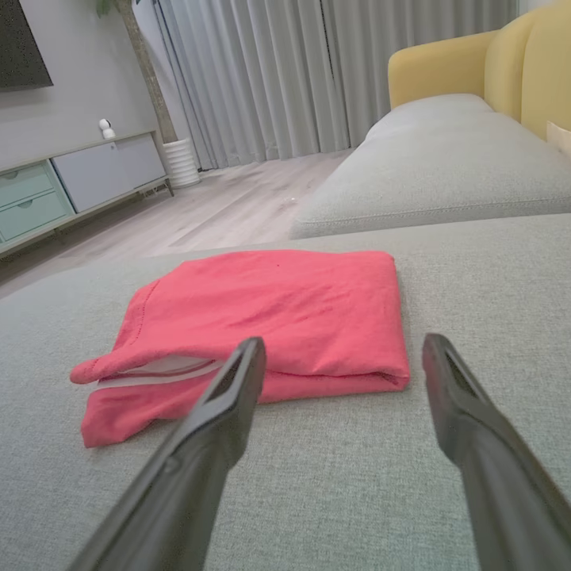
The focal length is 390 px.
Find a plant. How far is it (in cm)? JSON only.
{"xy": [145, 72], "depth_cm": 309.2}
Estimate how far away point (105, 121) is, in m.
2.877
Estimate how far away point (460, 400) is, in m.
0.082
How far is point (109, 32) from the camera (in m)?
2.955
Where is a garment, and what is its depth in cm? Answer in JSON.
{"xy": [315, 300], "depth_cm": 26.4}
